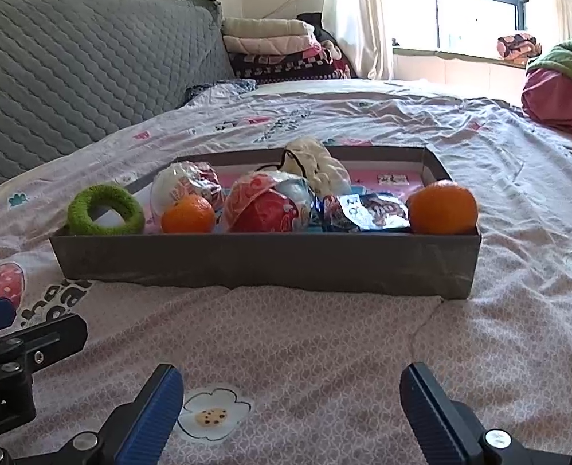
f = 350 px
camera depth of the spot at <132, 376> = 6 inches
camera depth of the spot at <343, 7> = 89 inches
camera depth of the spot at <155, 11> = 47 inches
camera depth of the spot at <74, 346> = 5 inches
